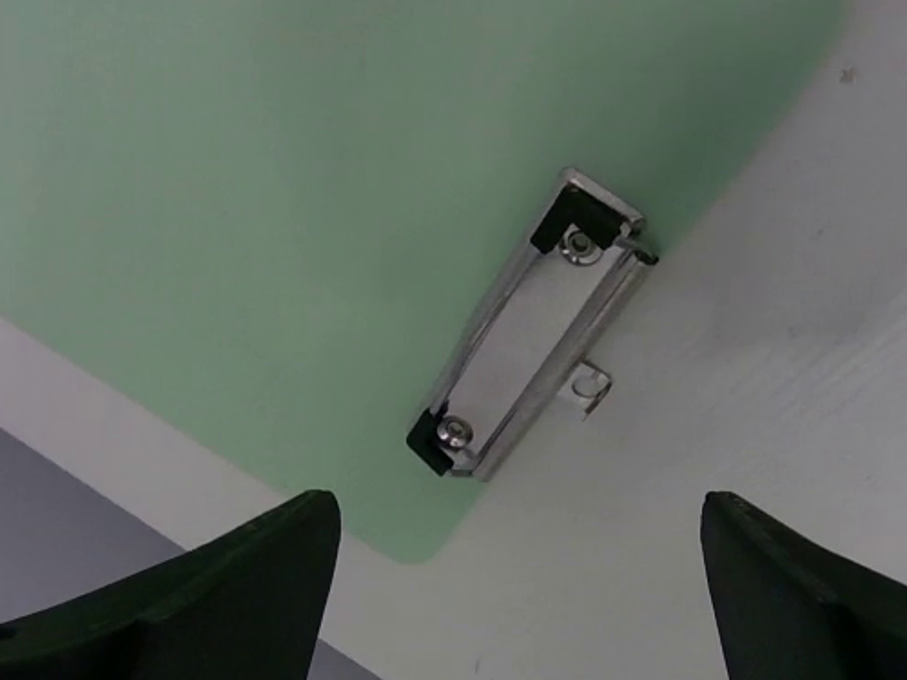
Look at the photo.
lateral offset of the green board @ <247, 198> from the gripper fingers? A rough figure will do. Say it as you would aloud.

left seven centimetres

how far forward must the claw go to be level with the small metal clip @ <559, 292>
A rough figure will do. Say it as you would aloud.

six centimetres

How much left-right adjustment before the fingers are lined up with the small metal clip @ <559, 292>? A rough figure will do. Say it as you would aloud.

right one centimetre

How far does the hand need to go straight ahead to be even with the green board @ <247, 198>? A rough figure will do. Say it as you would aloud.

nine centimetres

